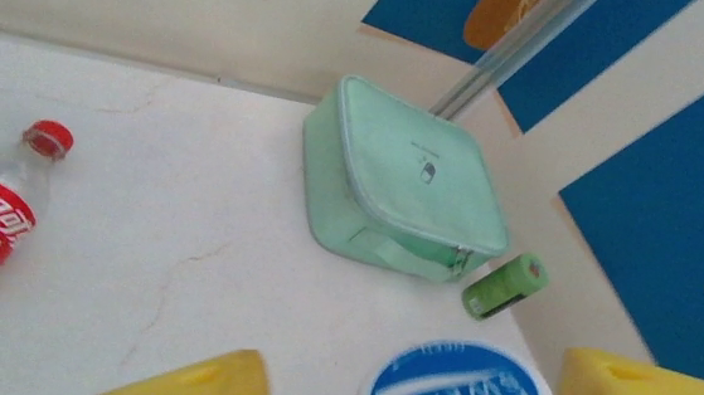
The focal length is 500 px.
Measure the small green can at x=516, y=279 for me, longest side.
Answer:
In the real world, the longest dimension of the small green can at x=516, y=279 is about 11.6 cm.
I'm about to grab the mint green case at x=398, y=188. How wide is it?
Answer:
The mint green case at x=398, y=188 is roughly 29.0 cm across.
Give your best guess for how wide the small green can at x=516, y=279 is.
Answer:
Width-wise, the small green can at x=516, y=279 comes in at 4.7 cm.
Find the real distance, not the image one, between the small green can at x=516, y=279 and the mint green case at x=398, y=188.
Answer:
The segment joining the small green can at x=516, y=279 and the mint green case at x=398, y=188 has a length of 18.9 cm.
